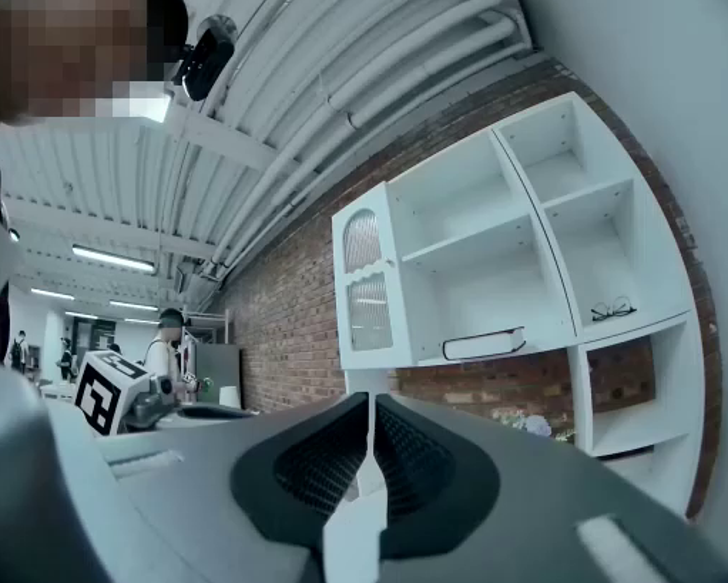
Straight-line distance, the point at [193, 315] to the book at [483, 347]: 358.2 centimetres.
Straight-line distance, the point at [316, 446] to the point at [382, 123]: 144.2 centimetres.
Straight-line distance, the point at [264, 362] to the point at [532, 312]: 214.4 centimetres.
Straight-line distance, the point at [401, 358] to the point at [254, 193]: 163.9 centimetres.
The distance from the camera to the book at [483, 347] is 40.0 centimetres.
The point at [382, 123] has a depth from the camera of 106.4 centimetres.
